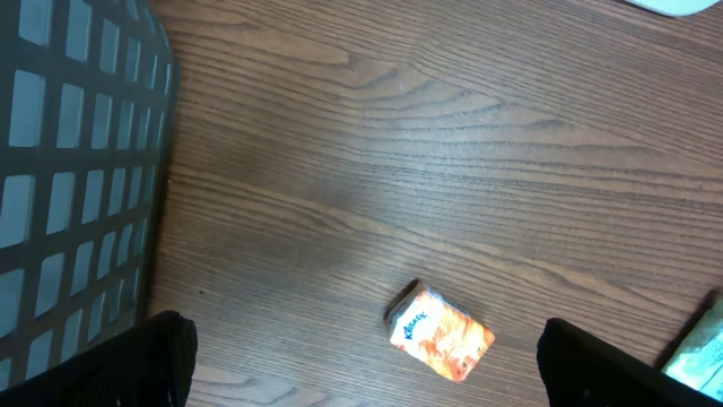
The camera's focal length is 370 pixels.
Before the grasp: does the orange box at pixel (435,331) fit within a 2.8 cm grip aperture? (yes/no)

No

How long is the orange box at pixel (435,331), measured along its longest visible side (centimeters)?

8.1 cm

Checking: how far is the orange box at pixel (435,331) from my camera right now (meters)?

0.294 m

